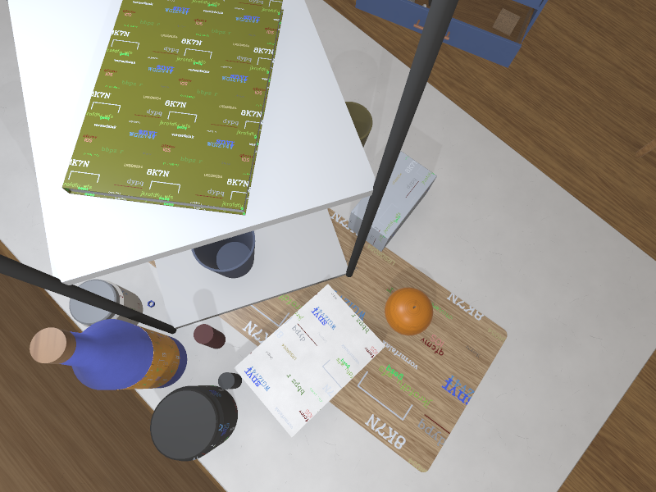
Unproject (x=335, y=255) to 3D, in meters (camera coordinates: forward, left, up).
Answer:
(0.710, -0.012, -0.015)

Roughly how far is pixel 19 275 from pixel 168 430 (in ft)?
0.91

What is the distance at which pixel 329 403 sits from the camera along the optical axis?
0.66 metres

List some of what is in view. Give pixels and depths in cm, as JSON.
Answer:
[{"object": "jar", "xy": [193, 421], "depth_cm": 51.8}, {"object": "box", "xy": [394, 201], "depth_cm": 67.9}, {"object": "book", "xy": [309, 359], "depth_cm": 63.9}, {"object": "cylinder", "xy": [209, 336], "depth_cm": 59.2}]

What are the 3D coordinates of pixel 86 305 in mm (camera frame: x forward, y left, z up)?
(588, 319, -79)

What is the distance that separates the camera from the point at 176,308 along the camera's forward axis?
2.219 feet

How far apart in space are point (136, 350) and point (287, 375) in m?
0.22

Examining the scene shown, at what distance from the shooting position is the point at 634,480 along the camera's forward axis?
4.775 feet

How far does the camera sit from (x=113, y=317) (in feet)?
1.97

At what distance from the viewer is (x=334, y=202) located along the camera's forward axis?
1.303 ft

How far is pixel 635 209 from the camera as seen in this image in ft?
5.72

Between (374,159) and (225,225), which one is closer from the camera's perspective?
(225,225)

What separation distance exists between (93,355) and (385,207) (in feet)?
1.42

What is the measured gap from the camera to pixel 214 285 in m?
0.69

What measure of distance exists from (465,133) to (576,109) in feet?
4.54

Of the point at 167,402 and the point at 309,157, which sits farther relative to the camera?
the point at 167,402

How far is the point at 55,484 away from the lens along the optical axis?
0.78 metres

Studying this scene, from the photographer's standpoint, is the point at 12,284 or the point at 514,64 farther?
the point at 514,64
